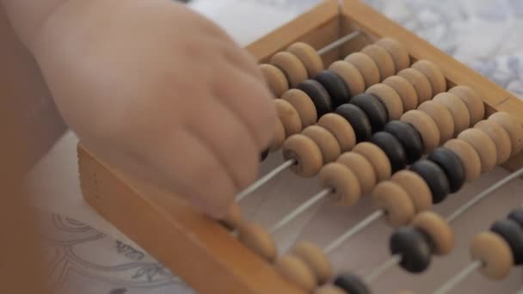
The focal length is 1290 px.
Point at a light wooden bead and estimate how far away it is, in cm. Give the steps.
Pixel: (492, 254)
Endpoints: (479, 234), (505, 276)
Size in the image = sqrt((505 - 479)^2 + (276 - 234)^2) = 49 px
Physical size: about 1.8 cm
Depth = focal length * physical size / size in the image = 1290 * 1.8 / 49 = 47.4 cm
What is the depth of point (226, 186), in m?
0.442
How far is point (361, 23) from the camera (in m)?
0.576
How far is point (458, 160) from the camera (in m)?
0.503
